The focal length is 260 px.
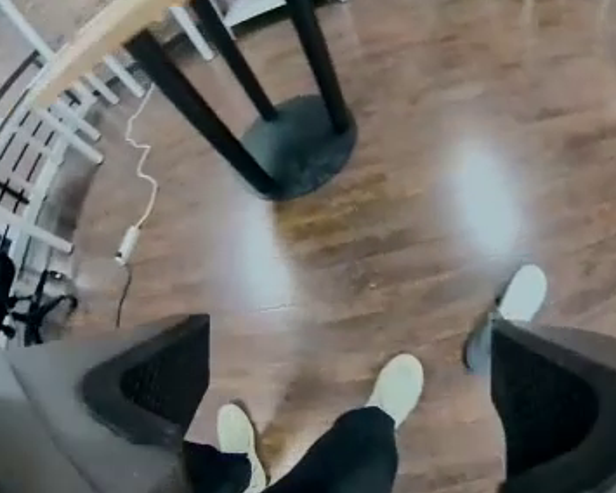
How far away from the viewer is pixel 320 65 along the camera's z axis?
75.2cm

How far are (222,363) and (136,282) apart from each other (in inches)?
24.80

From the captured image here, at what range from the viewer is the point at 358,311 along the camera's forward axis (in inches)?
32.16

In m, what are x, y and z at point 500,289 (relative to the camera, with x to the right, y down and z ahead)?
(0.572, 0.152, 0.673)

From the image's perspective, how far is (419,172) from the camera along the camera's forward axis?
2.882ft

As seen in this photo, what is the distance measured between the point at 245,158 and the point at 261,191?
0.605ft

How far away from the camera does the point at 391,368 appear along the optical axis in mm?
708

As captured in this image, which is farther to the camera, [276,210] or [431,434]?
[276,210]

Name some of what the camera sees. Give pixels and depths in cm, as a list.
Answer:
- slipper (516,297): 61.6 cm

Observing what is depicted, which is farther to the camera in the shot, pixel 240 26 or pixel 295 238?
pixel 240 26

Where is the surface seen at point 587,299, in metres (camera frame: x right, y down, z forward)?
(0.838, 0.212, 0.548)

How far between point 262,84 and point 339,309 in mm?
1341

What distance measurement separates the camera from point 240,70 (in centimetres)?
97.1

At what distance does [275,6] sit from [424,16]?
115.8 centimetres

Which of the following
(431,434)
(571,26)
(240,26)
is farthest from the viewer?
(240,26)

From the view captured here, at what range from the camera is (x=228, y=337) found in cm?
94.4

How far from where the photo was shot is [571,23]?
759mm

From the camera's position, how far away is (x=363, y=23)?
132.1 cm
